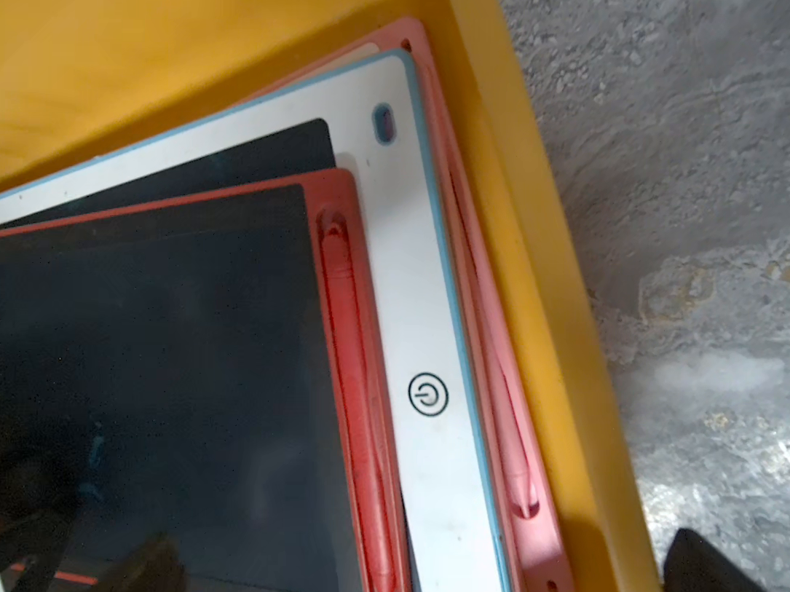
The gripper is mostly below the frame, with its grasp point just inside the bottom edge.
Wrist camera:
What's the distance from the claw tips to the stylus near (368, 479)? 48 mm
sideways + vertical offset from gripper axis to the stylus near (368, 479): left: 18 mm and down: 20 mm
